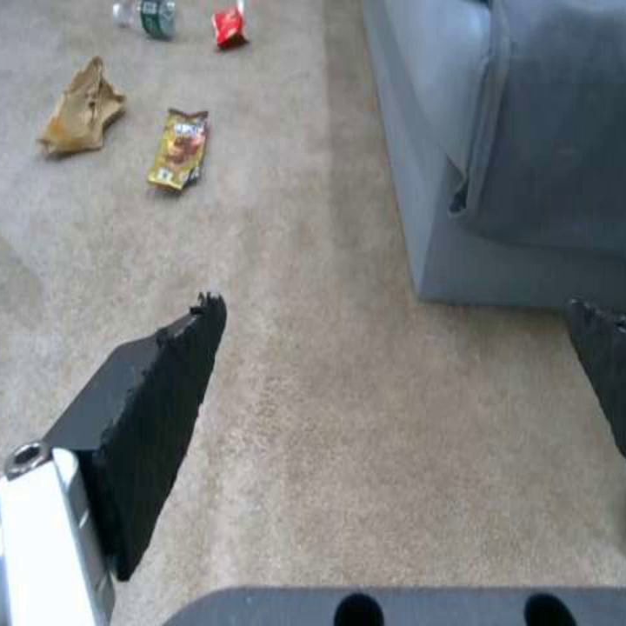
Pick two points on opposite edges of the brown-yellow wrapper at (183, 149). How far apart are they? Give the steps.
Actual size ≈ 8.6 cm
Edge pixels: (159, 142), (204, 156)
Size in pixels = √((204 − 159)² + (156 − 142)²) = 47 px
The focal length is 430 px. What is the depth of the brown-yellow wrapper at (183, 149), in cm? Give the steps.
Depth = focal length × actual size ÷ size in pixels = 430 × 8.6 ÷ 47 = 78.7 cm
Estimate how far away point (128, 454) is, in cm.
6.9
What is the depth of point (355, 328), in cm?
56.6
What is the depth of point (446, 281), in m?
0.582
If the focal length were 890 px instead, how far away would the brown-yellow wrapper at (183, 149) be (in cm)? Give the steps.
Depth = focal length × actual size ÷ size in pixels = 890 × 8.6 ÷ 47 = 162.9 cm
